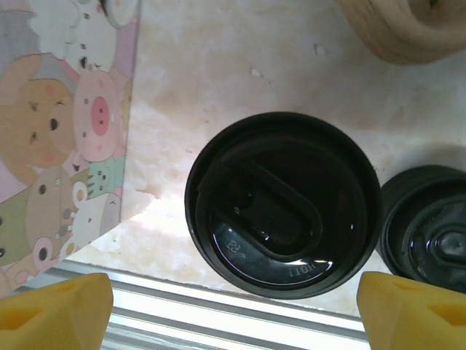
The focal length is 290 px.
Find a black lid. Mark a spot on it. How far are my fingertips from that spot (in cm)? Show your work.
Where the fingertips would meet: pixel (235, 286), depth ≈ 9.3 cm
Black lid: pixel (284, 202), depth ≈ 11.7 cm
Forward = object depth − fingertip depth = 11.7 − 9.3 = 2.4 cm
Right of the fingertips ≈ 2.0 cm
Down from the fingertips ≈ -2.5 cm
Straight-line distance = √(forward² + right² + down²) = √(2.4² + 2.0² + (-2.5)²) = 4.0 cm
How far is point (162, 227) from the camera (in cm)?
26.5
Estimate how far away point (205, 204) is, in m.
0.120
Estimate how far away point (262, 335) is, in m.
0.264
